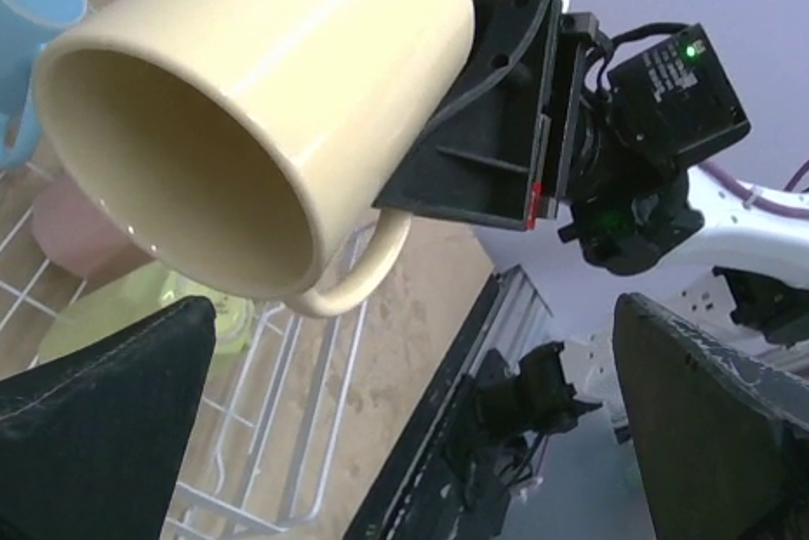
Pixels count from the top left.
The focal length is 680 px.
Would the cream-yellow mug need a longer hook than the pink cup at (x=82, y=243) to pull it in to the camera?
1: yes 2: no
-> 2
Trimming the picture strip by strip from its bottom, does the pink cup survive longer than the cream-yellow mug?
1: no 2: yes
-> 1
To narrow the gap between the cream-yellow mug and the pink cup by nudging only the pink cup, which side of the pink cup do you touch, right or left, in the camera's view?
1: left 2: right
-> 1
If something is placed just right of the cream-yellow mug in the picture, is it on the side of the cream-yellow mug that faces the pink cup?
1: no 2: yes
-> 1
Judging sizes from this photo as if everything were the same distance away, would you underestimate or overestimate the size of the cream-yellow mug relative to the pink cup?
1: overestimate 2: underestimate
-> 1
